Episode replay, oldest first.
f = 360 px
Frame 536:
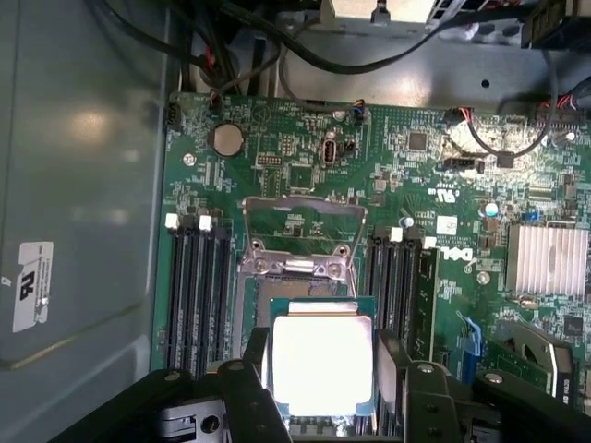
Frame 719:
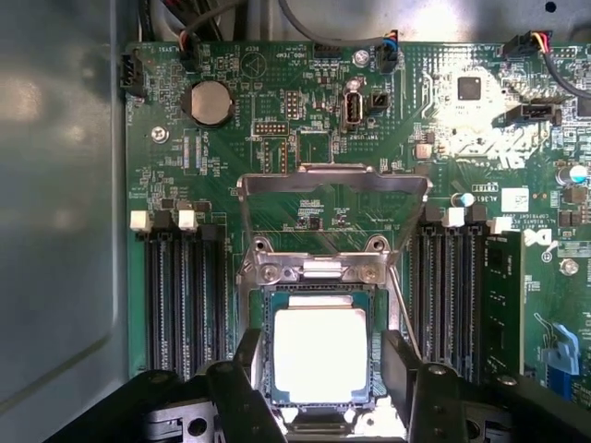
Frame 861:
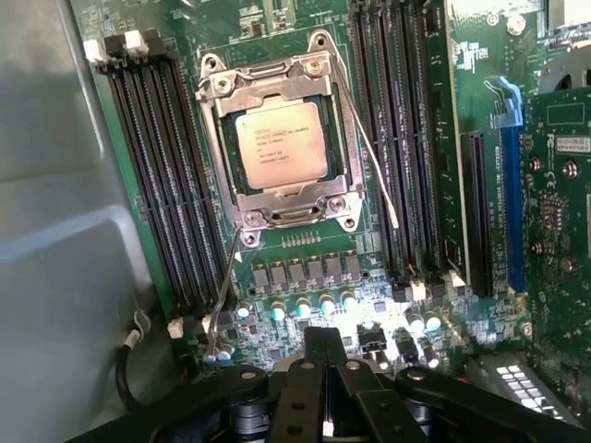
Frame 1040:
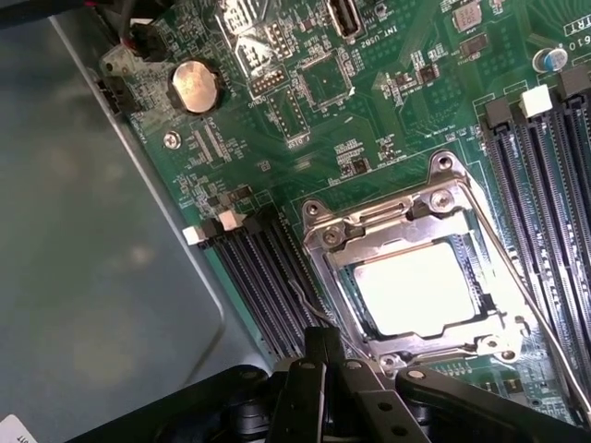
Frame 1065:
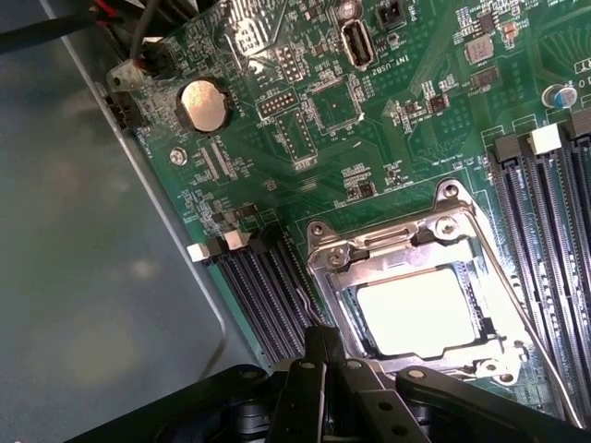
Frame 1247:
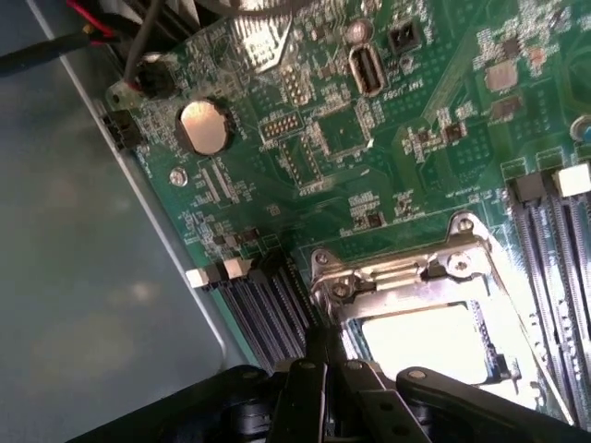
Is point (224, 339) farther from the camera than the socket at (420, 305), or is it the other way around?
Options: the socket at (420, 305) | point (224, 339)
point (224, 339)
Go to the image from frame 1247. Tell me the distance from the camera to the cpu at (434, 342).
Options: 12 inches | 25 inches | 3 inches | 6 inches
6 inches
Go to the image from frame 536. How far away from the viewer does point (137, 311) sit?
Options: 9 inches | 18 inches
9 inches
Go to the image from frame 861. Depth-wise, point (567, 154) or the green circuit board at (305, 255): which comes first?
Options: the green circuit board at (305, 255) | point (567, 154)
point (567, 154)
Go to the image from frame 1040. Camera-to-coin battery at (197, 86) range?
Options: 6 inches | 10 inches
6 inches
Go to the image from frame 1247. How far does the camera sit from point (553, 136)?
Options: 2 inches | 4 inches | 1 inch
4 inches
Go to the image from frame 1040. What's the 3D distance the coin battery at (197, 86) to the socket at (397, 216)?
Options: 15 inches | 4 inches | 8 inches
4 inches
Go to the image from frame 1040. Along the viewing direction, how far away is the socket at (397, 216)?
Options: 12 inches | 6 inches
6 inches
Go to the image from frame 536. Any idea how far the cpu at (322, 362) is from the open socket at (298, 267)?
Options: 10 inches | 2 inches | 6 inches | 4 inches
4 inches
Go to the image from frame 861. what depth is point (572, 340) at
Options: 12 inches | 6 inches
6 inches
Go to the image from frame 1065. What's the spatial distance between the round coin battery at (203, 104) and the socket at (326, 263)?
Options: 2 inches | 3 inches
3 inches
